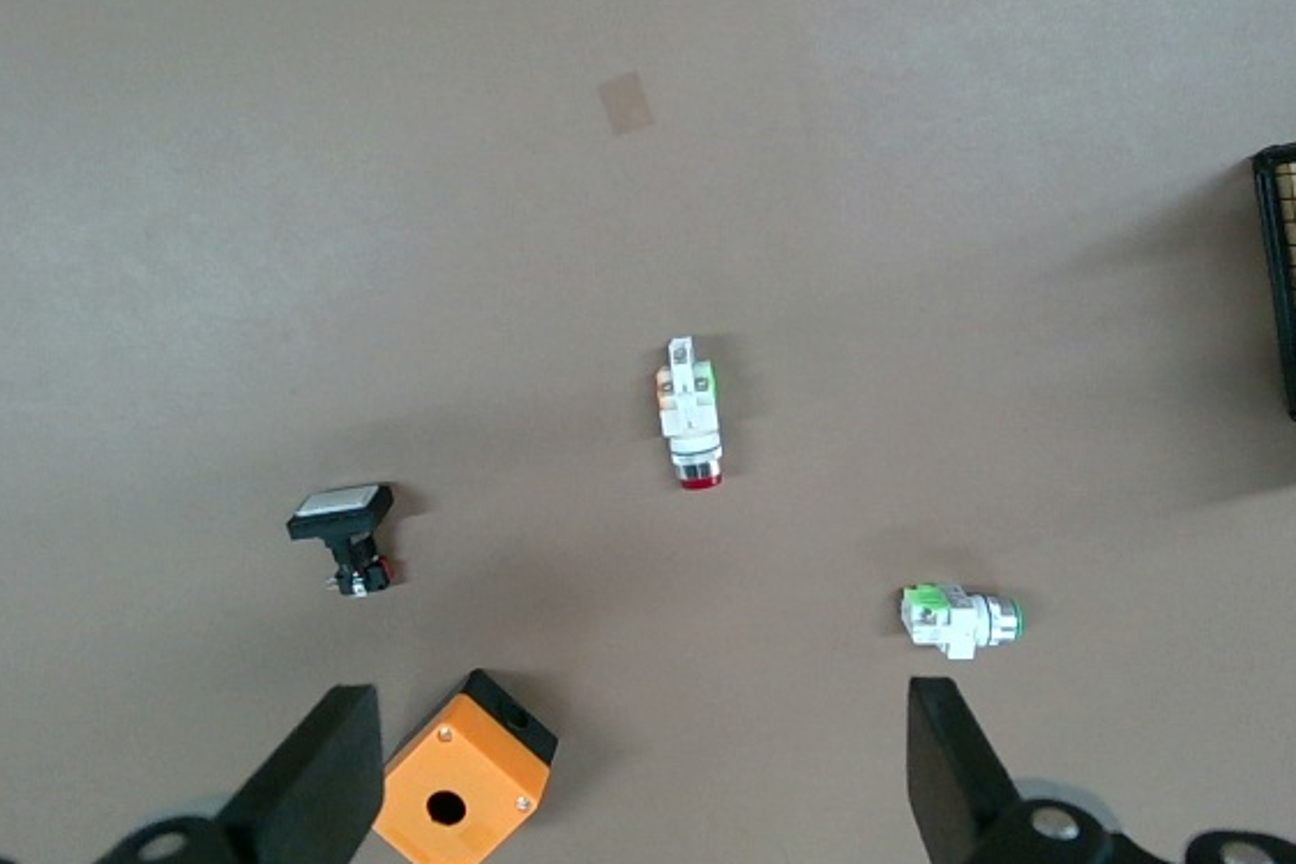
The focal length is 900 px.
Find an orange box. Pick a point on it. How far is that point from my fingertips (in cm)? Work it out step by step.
Where the fingertips would meet: at (649, 702), depth ≈ 16.4 cm
Orange box: at (464, 782), depth ≈ 48.6 cm
Forward = object depth - fingertip depth = 48.6 - 16.4 = 32.2 cm
Right of the fingertips ≈ -12.2 cm
Down from the fingertips ≈ 16.6 cm
Distance = sqrt(forward^2 + right^2 + down^2) = sqrt(32.2^2 + (-12.2)^2 + 16.6^2) = 38.2 cm
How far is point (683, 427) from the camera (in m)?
0.480
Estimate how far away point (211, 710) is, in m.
0.553
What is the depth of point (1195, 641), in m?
0.534
